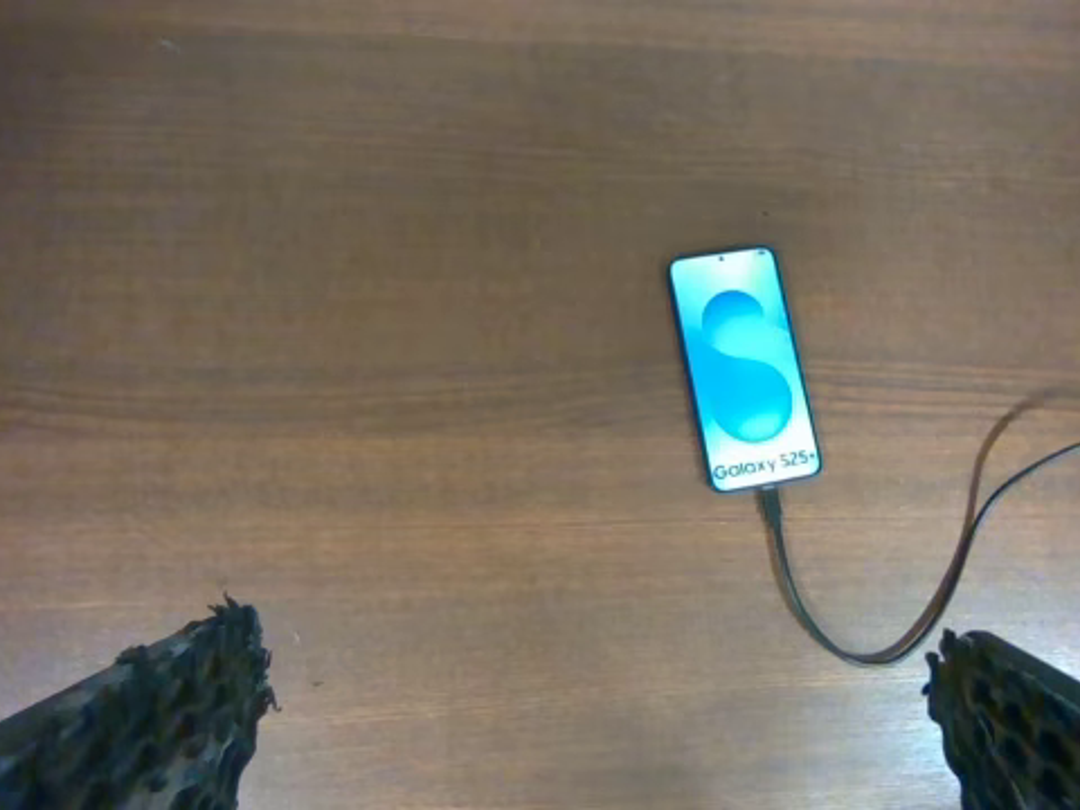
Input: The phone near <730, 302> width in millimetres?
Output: 75mm.
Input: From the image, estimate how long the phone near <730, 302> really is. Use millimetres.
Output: 158mm.
